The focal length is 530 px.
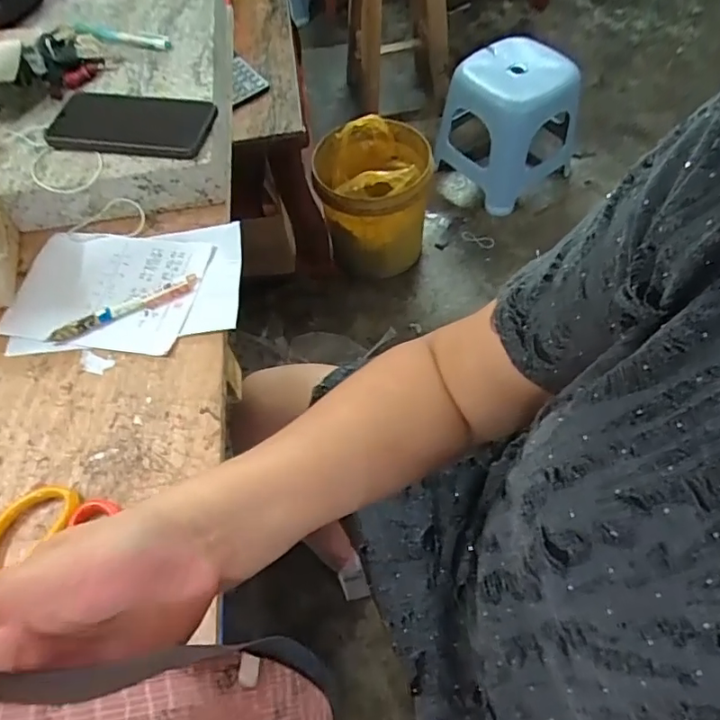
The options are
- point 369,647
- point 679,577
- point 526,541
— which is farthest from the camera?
point 369,647

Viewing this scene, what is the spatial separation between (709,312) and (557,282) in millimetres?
92

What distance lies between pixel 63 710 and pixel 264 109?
958 mm

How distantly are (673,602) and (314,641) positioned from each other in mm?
880

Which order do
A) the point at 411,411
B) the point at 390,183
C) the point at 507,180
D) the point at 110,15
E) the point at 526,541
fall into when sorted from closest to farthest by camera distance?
the point at 526,541, the point at 411,411, the point at 110,15, the point at 390,183, the point at 507,180

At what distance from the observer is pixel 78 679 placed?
0.212m

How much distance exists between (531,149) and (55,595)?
4.774ft

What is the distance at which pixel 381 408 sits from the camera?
0.348 meters

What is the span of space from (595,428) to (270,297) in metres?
1.124

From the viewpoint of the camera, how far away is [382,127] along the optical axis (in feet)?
4.221

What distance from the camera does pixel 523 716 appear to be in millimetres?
324

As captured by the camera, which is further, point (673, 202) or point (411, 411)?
point (411, 411)

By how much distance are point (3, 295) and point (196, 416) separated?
0.777 feet

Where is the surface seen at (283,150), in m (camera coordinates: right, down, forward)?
(-0.150, -0.413, 1.054)

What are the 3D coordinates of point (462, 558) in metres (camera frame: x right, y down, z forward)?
(0.087, 0.170, 0.457)

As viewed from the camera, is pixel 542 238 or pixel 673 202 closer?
pixel 673 202

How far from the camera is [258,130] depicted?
3.161ft

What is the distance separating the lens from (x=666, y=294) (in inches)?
8.84

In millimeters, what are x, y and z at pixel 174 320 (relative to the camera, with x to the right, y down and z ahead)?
(-170, -36, 489)

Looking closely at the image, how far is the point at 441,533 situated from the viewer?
51.1 centimetres

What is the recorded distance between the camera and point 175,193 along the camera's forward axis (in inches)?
21.31

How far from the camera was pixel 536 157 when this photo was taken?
1407mm
